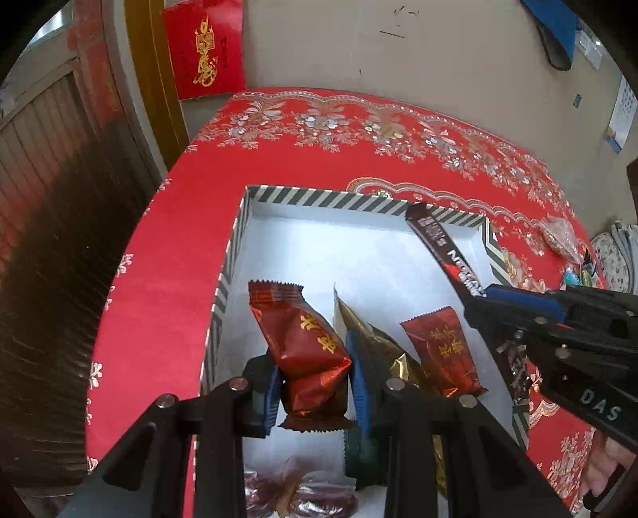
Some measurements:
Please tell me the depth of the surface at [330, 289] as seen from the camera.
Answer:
18.3 cm
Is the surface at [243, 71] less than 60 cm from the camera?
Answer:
Yes
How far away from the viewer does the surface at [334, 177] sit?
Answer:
25.2 cm
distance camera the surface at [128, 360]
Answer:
14.2 cm
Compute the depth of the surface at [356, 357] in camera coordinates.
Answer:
9.4 cm
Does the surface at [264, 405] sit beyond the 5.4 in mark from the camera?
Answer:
No
